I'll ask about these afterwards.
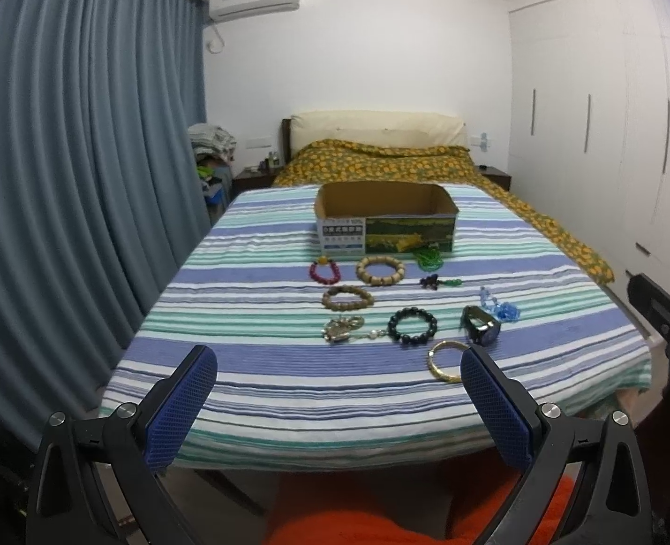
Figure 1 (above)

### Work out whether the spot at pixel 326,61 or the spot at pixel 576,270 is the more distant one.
the spot at pixel 326,61

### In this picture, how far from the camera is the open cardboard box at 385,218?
1.8 ft

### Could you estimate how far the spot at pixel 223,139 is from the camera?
7.5 ft

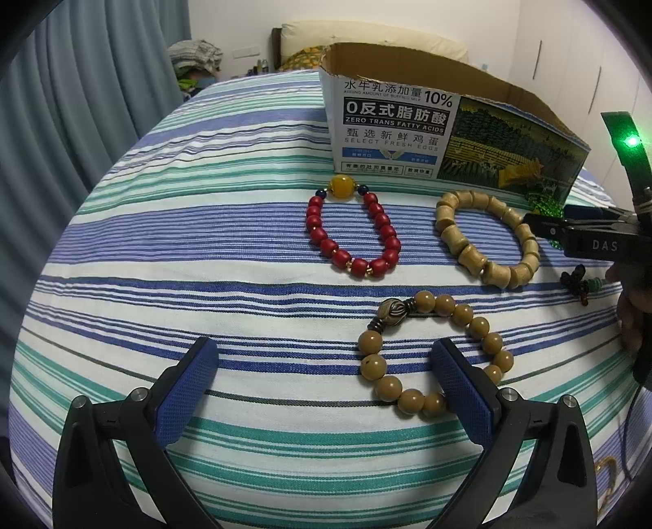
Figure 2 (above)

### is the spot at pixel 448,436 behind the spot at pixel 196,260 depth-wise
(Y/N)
N

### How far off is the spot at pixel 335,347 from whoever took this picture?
0.4 ft

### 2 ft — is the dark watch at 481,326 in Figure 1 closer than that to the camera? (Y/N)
Y

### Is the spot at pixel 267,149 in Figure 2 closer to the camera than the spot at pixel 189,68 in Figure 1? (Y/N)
Y

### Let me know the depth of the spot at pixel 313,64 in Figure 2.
4.6 ft

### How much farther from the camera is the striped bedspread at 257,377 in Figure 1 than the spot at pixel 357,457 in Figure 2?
0.8 ft

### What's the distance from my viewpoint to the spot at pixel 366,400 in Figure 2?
0.3 ft

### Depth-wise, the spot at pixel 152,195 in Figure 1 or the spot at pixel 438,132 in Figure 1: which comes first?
the spot at pixel 152,195 in Figure 1

